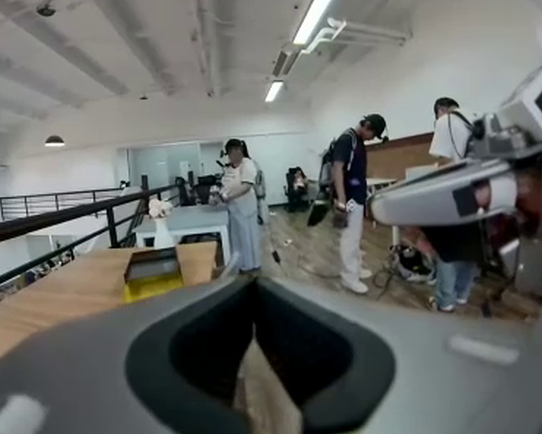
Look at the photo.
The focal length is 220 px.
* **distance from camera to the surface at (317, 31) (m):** 2.4
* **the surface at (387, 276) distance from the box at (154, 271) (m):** 2.1
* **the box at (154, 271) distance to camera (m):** 0.8
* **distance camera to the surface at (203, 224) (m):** 1.9
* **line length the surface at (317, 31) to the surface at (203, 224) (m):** 2.9
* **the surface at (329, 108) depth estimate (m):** 5.0
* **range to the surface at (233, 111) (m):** 5.6
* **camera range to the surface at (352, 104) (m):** 4.1
